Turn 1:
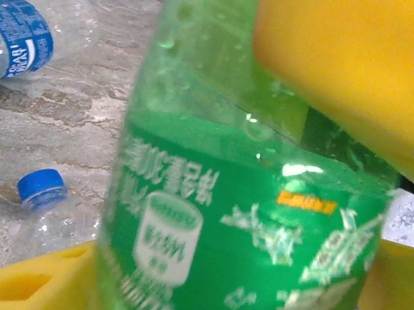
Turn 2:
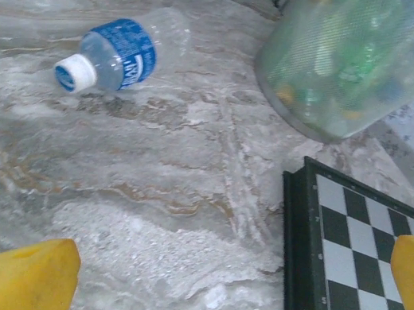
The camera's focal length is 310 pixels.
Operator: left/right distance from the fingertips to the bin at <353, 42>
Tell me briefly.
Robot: Approximately 5.5 in right.
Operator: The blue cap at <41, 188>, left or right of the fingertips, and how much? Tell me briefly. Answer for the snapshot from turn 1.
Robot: 5.5 in left.
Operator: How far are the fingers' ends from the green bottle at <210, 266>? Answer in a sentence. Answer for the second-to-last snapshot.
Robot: That's about 1.7 in.
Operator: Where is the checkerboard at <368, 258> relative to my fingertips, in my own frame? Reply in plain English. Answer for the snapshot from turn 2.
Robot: 5.8 in right, 7.5 in down and 7.1 in forward, relative to the hand.
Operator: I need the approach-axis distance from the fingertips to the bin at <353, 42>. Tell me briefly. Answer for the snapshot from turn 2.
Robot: About 12.0 in.
